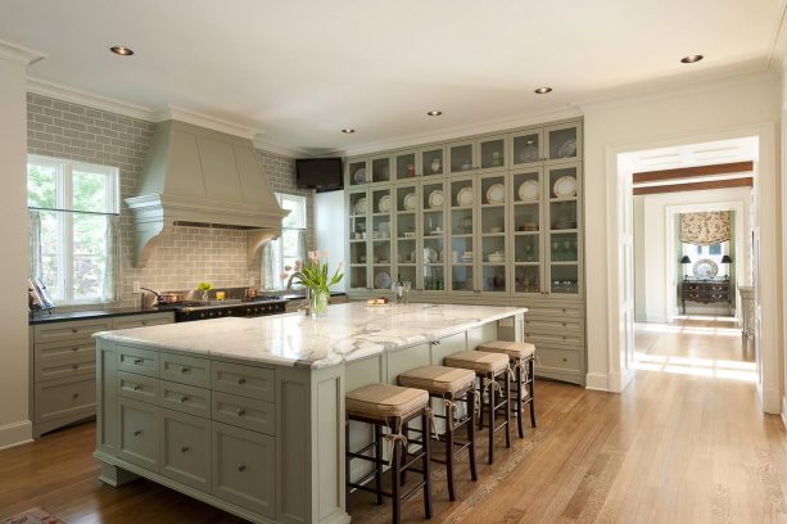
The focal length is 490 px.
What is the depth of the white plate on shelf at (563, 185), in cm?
535.9
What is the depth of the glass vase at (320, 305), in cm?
371.5
